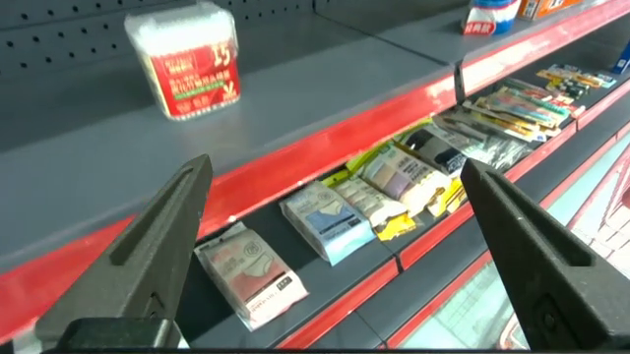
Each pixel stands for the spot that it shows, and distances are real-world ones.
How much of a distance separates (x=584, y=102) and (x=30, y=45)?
4.966 ft

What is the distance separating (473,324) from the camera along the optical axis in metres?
1.116

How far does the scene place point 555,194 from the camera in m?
1.405

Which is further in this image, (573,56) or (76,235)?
(573,56)

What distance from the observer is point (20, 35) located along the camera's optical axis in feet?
1.315

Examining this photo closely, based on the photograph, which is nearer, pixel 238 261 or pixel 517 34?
pixel 517 34

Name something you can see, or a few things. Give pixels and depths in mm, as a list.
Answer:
- shelved box [187,57]: 299 mm

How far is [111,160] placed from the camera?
28.9 cm

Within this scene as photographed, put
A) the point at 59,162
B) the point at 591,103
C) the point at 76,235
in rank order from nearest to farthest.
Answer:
the point at 76,235 → the point at 59,162 → the point at 591,103

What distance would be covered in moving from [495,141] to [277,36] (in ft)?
2.284

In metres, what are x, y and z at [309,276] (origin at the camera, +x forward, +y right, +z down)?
(0.679, -0.004, 0.196)

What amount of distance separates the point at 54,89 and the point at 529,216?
1.630ft

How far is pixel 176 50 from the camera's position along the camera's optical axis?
292 millimetres

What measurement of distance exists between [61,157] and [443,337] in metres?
1.168

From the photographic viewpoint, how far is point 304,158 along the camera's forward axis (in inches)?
12.52

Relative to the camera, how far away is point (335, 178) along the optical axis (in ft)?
2.910

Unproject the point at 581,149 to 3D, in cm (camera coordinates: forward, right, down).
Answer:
(151.1, 126.4, -15.6)

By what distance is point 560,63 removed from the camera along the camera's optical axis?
1.363 m
